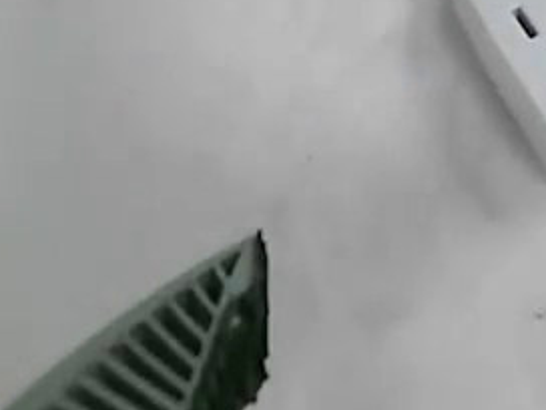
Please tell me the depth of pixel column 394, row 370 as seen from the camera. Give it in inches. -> Depth: 6.9 inches.
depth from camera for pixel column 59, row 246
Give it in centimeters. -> 20.2 centimeters from the camera.
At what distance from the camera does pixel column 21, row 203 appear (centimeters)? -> Close to 20.7 centimeters.
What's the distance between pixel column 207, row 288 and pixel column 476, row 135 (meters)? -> approx 0.085 meters
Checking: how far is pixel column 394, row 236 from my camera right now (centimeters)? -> Approximately 18.2 centimeters.
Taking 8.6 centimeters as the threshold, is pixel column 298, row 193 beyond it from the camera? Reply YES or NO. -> YES
